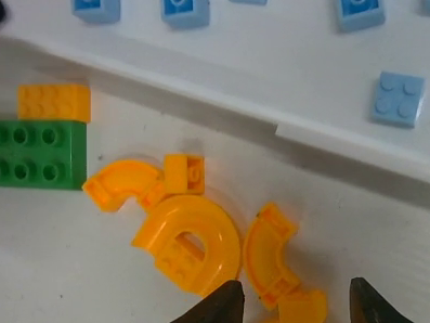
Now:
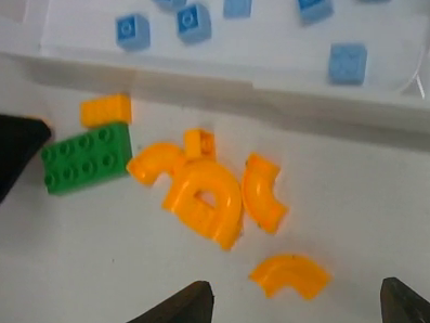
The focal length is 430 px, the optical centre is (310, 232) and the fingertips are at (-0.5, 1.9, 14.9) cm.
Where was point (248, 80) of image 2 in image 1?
[269, 123]
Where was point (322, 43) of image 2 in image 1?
[364, 63]
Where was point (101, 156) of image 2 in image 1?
[44, 163]
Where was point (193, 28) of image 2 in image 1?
[185, 11]
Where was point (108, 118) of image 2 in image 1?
[58, 115]
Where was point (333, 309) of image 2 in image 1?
out of view
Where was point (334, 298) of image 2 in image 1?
out of view
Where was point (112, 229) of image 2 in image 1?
[58, 255]
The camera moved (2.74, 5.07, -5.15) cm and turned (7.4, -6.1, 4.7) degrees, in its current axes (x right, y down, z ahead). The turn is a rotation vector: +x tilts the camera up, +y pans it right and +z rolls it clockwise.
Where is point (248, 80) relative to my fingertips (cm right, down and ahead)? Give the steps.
In image 1: (269, 123)
Lens distortion: small
With the camera's turn undone = (269, 123) rotated by (-7.4, 6.1, -4.7) degrees = (309, 183)
Shift in y = 183 - 80 = 103 px
Pixels from centre = 183 - 232 = -49 px
Depth = (focal length × move down - pixels from centre × move ahead) / shift = (430 × 5.07 - (-49) × (-5.15)) / 103 = (2180.1 - 252.35) / 103 = 1927.75 / 103 = 18.7 cm
Right of the camera = (x - centre x) × depth / focal length = (248 - 310) × 18.7 / 430 = -2.7 cm
Down from the camera = (y - centre y) × depth / focal length = (80 - 232) × 18.7 / 430 = -6.6 cm
From the fingertips = (right, down, depth) - fingertips = (-2.7, -6.6, 18.7) - (-0.5, 1.9, 14.9) = (-2.2, -8.5, 3.8) cm
Between the fingers? no
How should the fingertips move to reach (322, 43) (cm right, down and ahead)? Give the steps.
In image 1: (364, 63)
Lens distortion: small
With the camera's turn undone = (364, 63) rotated by (-7.4, 6.1, -4.7) degrees = (396, 116)
Shift in x = 396 - 322 = 74 px
Pixels from centre = 396 - 310 = 86 px
Depth = (focal length × move right - pixels from centre × move ahead) / shift = (430 × 2.74 - 86 × (-5.15)) / 74 = (1178.2 - (-442.9)) / 74 = 1621.1 / 74 = 21.9 cm
Right of the camera = (x - centre x) × depth / focal length = (322 - 310) × 21.9 / 430 = 0.6 cm
Down from the camera = (y - centre y) × depth / focal length = (43 - 232) × 21.9 / 430 = -9.6 cm
From the fingertips = (right, down, depth) - fingertips = (0.6, -9.6, 21.9) - (-0.5, 1.9, 14.9) = (1.1, -11.5, 7.0) cm
Between the fingers? no
